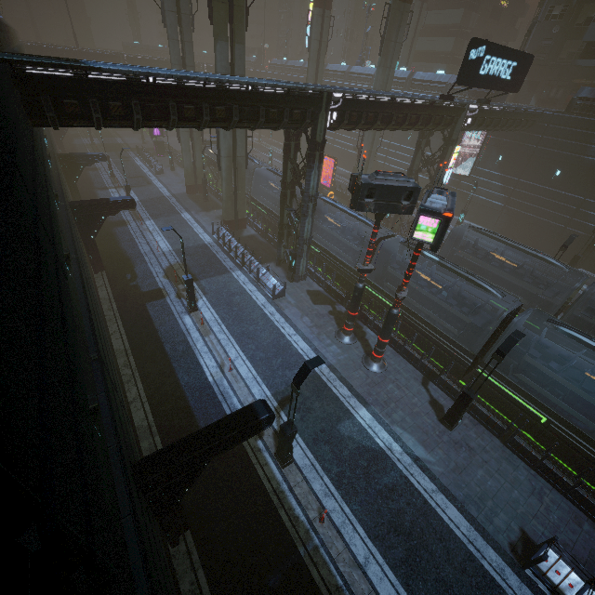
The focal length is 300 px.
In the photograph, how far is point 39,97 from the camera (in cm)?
1009

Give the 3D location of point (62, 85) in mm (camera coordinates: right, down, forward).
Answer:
(-7613, -6859, 9648)

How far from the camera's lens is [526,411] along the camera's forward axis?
1387 centimetres

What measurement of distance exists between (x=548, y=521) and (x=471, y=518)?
10.1ft

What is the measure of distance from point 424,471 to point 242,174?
24387 millimetres

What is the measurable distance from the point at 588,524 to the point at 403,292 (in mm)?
11165

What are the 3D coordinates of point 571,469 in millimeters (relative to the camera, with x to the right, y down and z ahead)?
(12827, 8079, 13938)

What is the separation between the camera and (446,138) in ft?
77.4

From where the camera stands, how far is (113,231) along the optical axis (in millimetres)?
25953

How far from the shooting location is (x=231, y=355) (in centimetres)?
1625

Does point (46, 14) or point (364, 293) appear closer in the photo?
point (364, 293)

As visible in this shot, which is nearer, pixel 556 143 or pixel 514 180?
pixel 556 143

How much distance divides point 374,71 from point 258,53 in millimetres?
38954

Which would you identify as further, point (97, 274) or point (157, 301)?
point (97, 274)

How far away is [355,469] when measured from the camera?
12.1 metres

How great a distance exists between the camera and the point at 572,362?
1252cm

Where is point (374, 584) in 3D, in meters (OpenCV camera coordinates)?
(2.44, 9.12, 9.46)

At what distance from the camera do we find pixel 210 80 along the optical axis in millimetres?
11188

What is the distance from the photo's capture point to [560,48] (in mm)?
35031

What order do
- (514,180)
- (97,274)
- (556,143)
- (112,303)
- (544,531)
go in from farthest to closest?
(514,180) > (556,143) > (97,274) > (112,303) > (544,531)

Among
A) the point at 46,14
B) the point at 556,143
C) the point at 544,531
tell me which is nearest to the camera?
the point at 544,531

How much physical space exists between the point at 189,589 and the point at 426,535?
8.02m

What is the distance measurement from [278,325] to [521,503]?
13653mm
